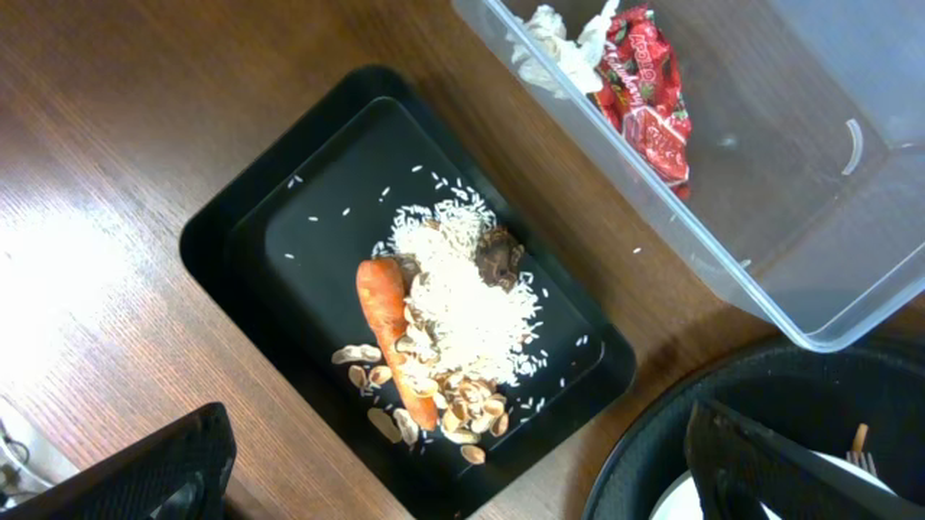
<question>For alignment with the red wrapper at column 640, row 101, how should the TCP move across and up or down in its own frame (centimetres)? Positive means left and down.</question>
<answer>-12.0, -3.0</answer>
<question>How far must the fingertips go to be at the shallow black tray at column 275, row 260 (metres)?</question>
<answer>0.279</answer>
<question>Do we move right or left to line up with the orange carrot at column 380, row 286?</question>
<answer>left</answer>
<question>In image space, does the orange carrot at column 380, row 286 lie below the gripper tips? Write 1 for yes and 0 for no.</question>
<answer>0</answer>
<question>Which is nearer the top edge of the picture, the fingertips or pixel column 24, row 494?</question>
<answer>the fingertips</answer>
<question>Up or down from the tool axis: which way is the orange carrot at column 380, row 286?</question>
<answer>down</answer>
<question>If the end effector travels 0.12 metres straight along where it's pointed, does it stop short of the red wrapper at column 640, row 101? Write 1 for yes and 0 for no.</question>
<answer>1</answer>
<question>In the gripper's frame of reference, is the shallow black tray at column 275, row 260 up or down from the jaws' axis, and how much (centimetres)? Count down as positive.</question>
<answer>7.5</answer>
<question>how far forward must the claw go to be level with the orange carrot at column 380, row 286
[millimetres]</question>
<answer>198</answer>
